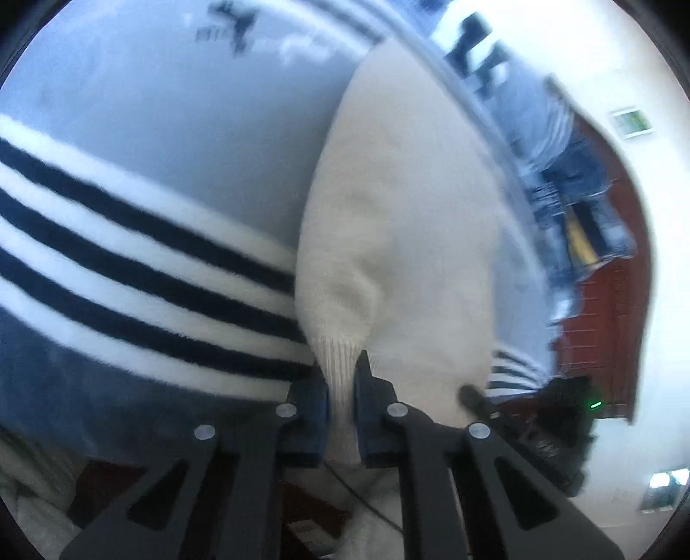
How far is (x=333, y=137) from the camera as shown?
0.138m

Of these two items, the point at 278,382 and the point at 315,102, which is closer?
the point at 278,382

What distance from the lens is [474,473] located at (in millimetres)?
52

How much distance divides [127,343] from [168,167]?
0.226 ft

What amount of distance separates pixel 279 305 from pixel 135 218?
7.1 centimetres

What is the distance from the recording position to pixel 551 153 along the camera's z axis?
563 millimetres

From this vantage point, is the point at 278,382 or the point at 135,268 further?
the point at 278,382

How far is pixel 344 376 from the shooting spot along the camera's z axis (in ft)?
0.332

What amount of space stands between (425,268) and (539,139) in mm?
799

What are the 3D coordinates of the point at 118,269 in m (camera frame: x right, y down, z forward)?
(-0.079, -0.007, 0.069)

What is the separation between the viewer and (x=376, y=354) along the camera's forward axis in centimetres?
14.7

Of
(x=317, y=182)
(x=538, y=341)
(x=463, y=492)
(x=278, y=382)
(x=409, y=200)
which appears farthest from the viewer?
(x=538, y=341)

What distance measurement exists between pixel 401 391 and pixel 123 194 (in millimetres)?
180

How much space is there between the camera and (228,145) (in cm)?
9.9

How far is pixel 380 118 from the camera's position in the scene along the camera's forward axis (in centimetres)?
16.5

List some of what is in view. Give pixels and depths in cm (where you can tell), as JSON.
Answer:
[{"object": "bed", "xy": [130, 267], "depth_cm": 7.2}, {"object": "beige sweater", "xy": [401, 224], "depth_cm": 16.5}, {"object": "blanket", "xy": [130, 150]}]

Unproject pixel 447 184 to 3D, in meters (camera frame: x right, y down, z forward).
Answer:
(0.096, -0.096, 0.217)

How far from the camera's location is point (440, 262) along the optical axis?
0.643 ft
